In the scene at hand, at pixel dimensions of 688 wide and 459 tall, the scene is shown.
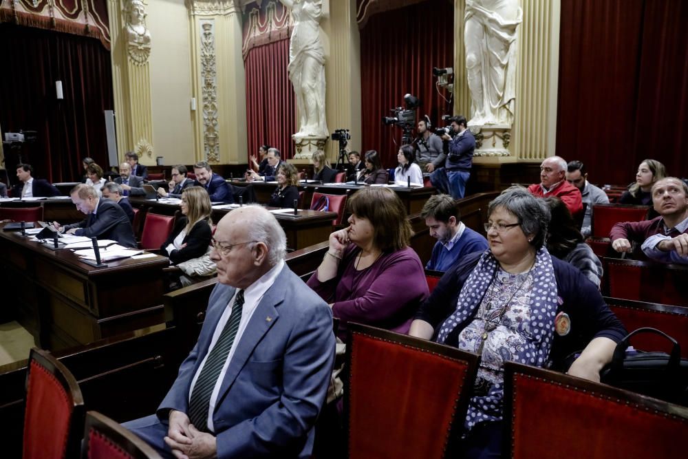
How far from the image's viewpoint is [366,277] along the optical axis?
2010 mm

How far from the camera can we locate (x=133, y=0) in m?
9.04

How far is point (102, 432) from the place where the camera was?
1.01m

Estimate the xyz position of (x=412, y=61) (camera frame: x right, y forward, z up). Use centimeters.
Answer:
(110, 812, 270)

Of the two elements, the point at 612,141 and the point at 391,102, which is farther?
the point at 391,102

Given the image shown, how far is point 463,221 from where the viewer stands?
17.0 ft

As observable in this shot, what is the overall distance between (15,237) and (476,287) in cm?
350

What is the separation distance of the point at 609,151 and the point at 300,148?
16.1 ft

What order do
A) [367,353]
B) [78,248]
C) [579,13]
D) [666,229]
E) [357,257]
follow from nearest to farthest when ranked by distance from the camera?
[367,353] → [357,257] → [666,229] → [78,248] → [579,13]

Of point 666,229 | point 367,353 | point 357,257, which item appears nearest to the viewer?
point 367,353

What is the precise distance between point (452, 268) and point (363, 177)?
500cm

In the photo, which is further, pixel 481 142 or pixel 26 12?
pixel 26 12

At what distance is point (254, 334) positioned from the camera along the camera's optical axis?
140 centimetres

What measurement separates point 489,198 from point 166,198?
3.76 metres

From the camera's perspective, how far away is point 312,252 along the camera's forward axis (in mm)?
2732

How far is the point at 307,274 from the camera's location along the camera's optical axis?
274 cm

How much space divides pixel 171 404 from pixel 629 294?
1.89 meters

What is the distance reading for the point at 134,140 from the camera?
953 centimetres

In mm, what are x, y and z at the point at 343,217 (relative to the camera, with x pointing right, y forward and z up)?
(-4, 5145, 119)

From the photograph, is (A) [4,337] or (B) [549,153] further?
(B) [549,153]

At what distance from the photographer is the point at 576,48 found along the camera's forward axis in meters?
6.04

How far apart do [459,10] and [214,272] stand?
17.3 ft

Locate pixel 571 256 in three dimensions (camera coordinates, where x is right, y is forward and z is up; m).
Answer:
(0.93, 2.06, -0.11)
